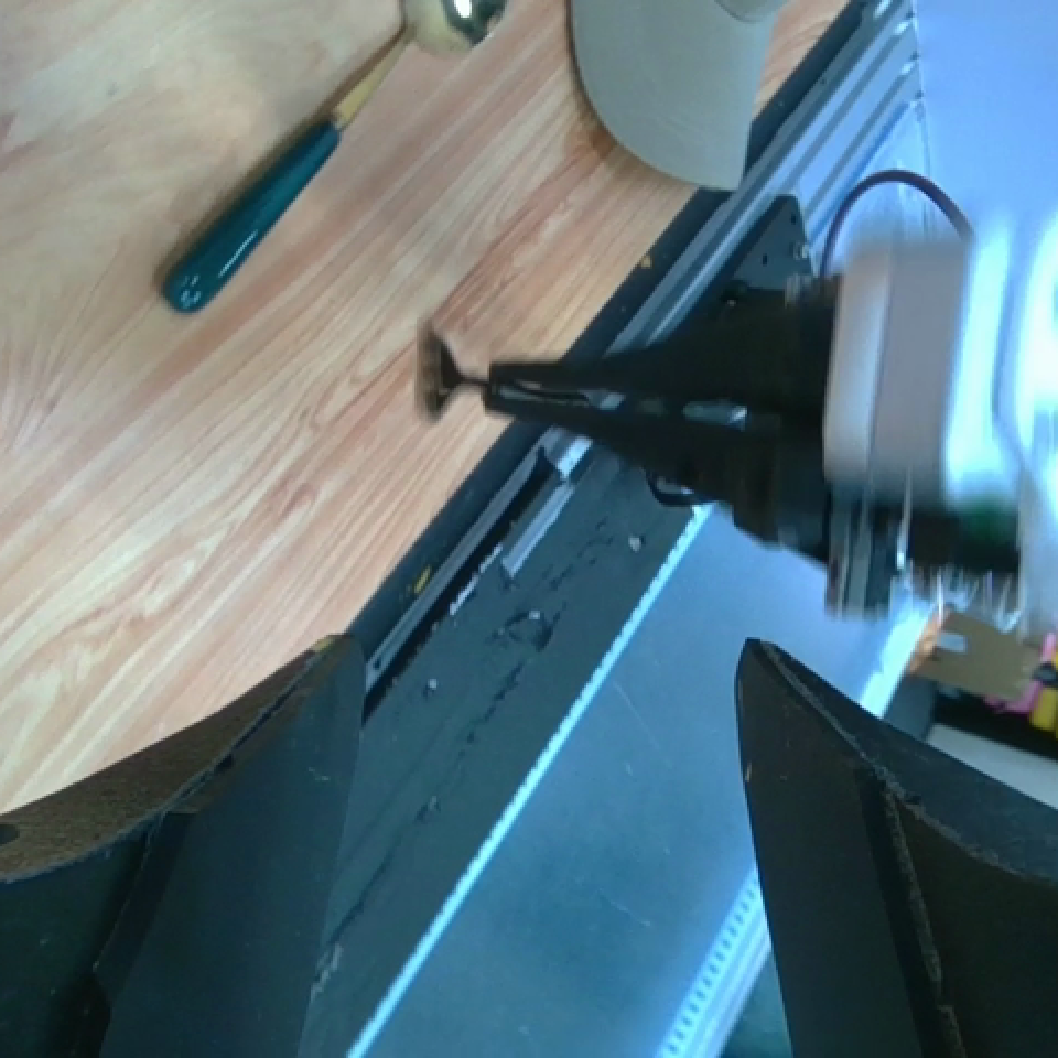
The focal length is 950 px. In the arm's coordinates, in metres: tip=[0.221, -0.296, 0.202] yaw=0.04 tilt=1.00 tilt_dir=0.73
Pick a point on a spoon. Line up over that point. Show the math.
Spoon: pixel (210, 263)
Going straight down, the gripper lands at: (20, 458)
Offset right in the image ≈ 0.062 m
Offset up in the image ≈ 0.054 m
Image right, in the arm's axes = (cos(yaw), sin(yaw)) = (cos(0.04), sin(0.04)) = (0.999, 0.040)
Image up, in the arm's axes = (-sin(yaw), cos(yaw)) = (-0.040, 0.999)
Move = offset right × image right + offset up × image up = 0.062 × (0.999, 0.040) + 0.054 × (-0.040, 0.999) = (0.060, 0.056) m
Target = tip + move = (0.221, -0.296) + (0.060, 0.056) = (0.281, -0.240) m
Distance to move = √(0.060² + 0.056²) = 0.082 m
Lined up before the move (within 0.02 m)? 0.082 ≥ 0.02, so no
